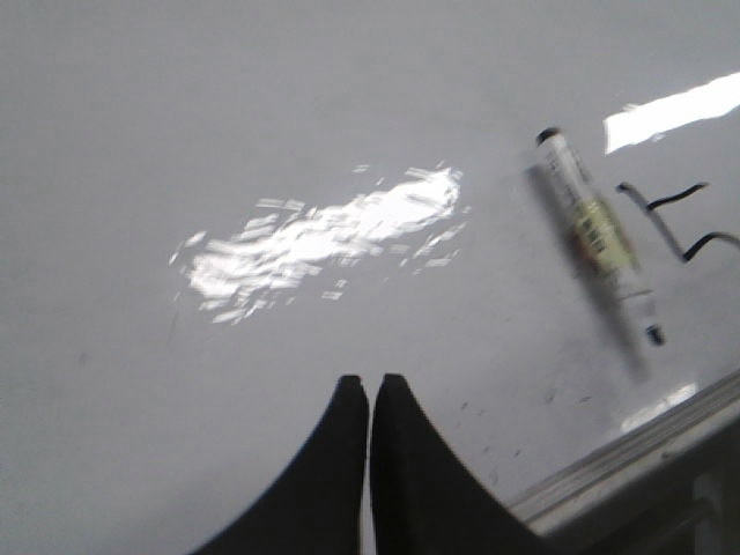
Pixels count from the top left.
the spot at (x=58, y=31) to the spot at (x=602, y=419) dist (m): 0.347
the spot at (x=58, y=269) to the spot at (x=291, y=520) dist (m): 0.230
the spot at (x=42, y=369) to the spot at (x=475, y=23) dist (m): 0.319
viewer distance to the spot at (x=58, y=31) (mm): 321
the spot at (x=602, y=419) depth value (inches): 10.1
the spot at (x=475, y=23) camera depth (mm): 379
